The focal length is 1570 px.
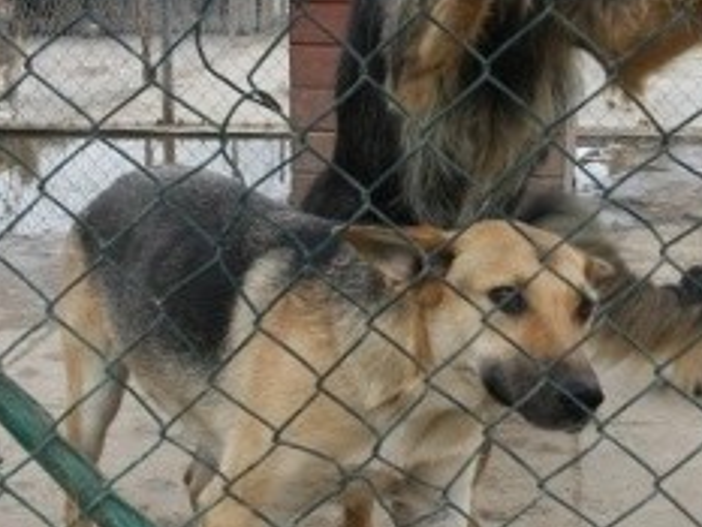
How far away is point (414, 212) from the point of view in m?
4.12

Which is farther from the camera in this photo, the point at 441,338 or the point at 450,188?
the point at 450,188

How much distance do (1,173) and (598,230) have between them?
830 centimetres

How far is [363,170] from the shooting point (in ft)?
13.5

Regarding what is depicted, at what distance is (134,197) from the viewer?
416 centimetres

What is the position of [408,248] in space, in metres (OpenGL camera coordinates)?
(0.11, 0.03, -2.89)

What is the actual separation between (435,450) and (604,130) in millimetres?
8369

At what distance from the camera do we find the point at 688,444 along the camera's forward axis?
5.44 m

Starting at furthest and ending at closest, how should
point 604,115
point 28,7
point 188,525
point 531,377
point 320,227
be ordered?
1. point 28,7
2. point 604,115
3. point 188,525
4. point 320,227
5. point 531,377

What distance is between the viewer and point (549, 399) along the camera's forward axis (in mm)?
2967

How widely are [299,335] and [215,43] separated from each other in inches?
436

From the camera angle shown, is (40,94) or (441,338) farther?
(40,94)

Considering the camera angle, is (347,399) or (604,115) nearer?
(347,399)

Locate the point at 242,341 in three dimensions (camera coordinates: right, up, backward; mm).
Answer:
(-226, -165, -3402)

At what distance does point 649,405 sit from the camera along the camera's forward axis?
227 inches

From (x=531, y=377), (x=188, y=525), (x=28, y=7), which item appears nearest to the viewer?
(x=531, y=377)

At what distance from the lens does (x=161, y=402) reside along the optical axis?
4.07m

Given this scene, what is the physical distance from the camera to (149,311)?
3.91 meters

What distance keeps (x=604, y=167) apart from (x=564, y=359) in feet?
23.3

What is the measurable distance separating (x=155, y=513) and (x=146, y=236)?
131 centimetres

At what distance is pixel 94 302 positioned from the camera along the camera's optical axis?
163 inches

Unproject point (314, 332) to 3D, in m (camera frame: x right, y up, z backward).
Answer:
(-0.07, -0.15, -3.42)

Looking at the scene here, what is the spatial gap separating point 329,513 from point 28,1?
975 cm
